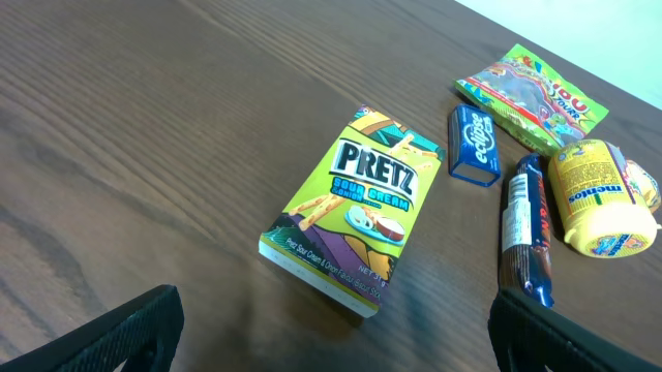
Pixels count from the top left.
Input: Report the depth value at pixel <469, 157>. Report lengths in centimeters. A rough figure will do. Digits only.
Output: 28
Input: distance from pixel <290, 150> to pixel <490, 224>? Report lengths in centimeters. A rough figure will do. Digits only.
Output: 17
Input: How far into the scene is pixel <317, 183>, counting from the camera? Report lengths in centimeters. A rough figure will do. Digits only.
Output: 22
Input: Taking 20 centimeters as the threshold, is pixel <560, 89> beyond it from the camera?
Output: yes
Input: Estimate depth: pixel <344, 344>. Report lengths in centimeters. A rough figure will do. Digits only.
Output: 19
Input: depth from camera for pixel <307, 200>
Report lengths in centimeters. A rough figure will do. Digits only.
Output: 21
